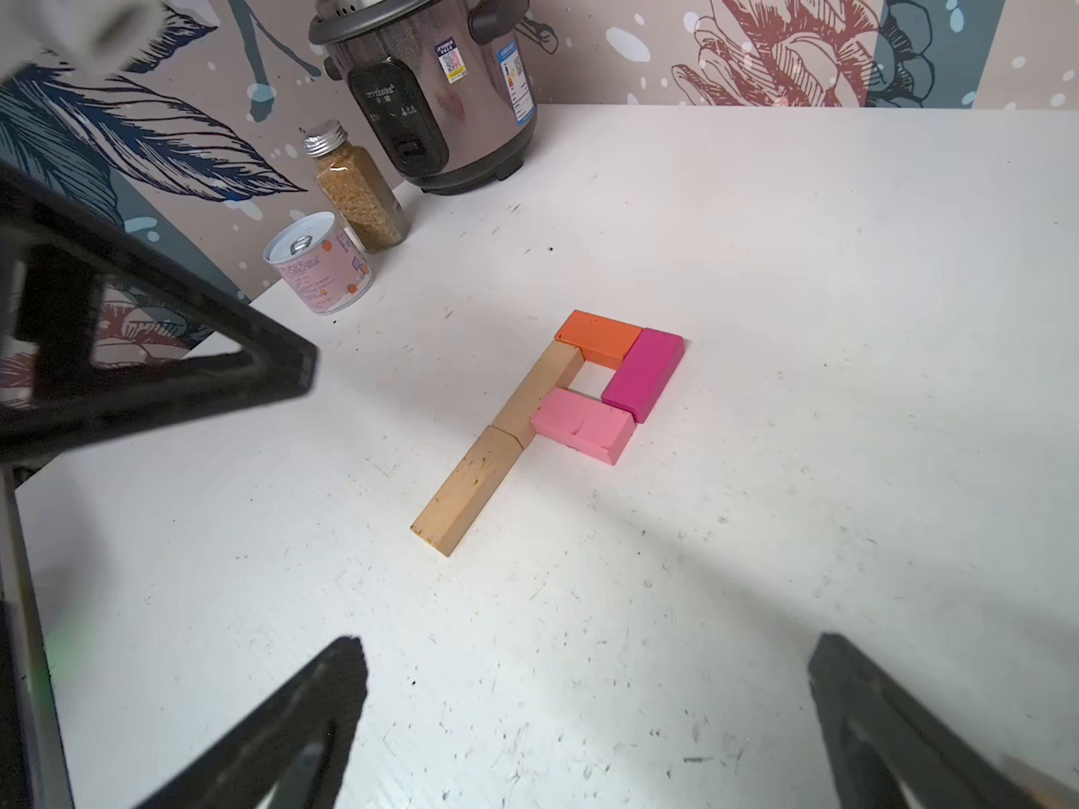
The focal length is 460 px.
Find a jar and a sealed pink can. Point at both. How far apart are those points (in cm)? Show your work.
Jar: at (357, 188), depth ≈ 46.1 cm
Sealed pink can: at (320, 262), depth ≈ 42.9 cm
Gap across the image ≈ 8.1 cm
Depth gap = 46.1 − 42.9 = 3.2 cm
Total distance = √(gap across the image² + depth gap²) = √(8.1² + 3.2²) = 8.7 cm
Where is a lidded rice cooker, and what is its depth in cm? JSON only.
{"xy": [435, 83], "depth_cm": 44.2}
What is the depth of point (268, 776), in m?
0.068
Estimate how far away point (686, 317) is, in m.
0.327
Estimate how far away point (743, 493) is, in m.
0.240
